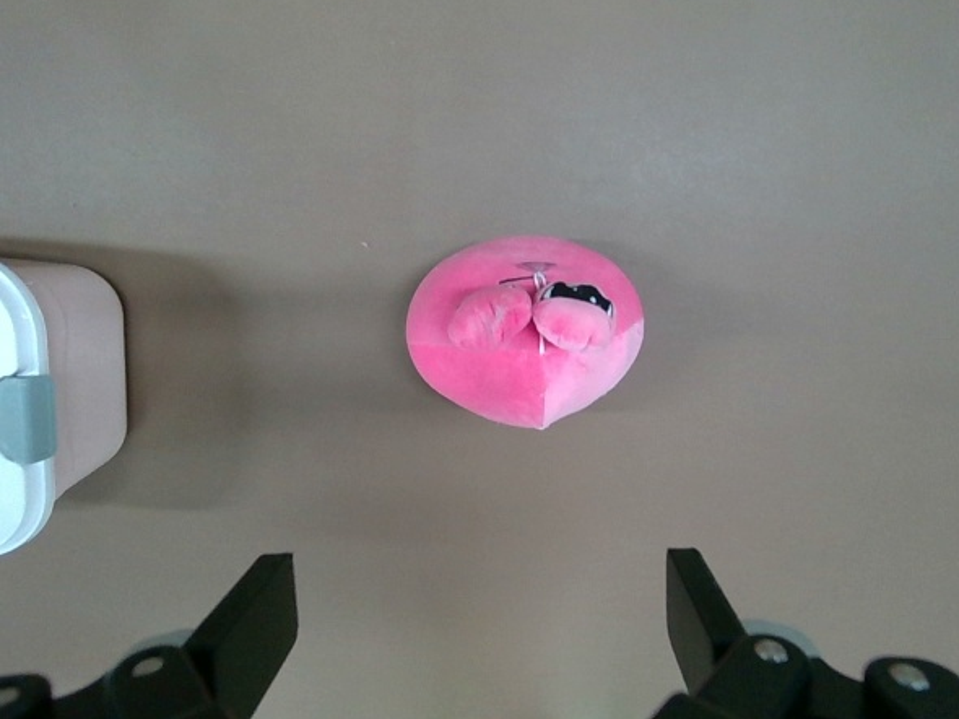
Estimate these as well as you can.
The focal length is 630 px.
Input: Assuming the lens faces south, is the toy west or east of the grey clip?
Output: west
Input: A pointer held at the toy should indicate the grey clip. Which way in the image does it aim horizontally, right or left?
Output: left
